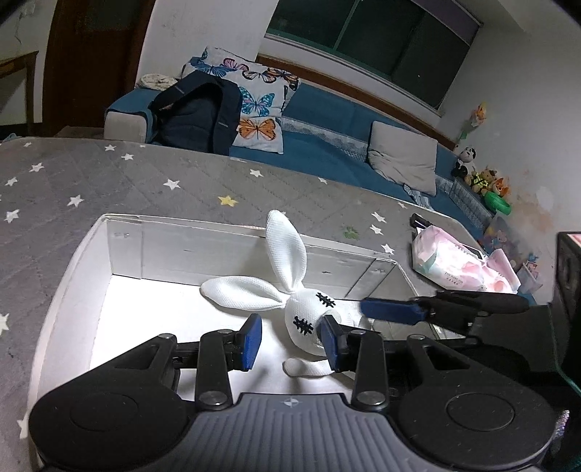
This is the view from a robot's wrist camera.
measured distance the point at (495, 139) to the white box at (120, 247)	2717 mm
measured distance the point at (298, 71) to the point at (467, 372)	2151 mm
measured distance the point at (341, 292) to the point at (497, 152)	2472 mm
measured distance the point at (207, 287) to the point at (437, 88)	3218 mm
depth at the point at (495, 139)	1753 mm
